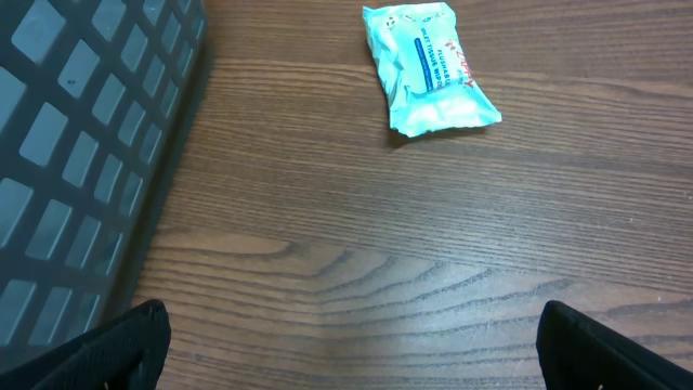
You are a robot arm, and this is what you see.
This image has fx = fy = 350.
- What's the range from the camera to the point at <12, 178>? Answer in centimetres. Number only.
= 13.2
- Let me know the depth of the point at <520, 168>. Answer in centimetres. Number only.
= 25.2
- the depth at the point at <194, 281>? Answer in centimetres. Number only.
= 24.2
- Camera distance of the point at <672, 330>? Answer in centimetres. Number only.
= 20.4
